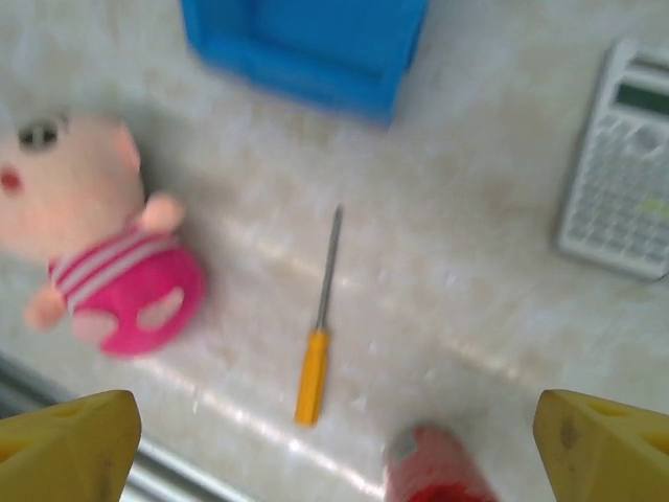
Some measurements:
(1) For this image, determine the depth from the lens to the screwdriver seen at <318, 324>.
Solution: I'd say 12.4 inches.
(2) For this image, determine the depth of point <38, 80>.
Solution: I'd say 13.9 inches.
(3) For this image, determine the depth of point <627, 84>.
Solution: I'd say 11.9 inches.
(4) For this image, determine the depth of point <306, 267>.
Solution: I'd say 12.7 inches.
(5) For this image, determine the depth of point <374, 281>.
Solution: I'd say 12.5 inches.
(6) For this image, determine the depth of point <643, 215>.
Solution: I'd say 11.5 inches.
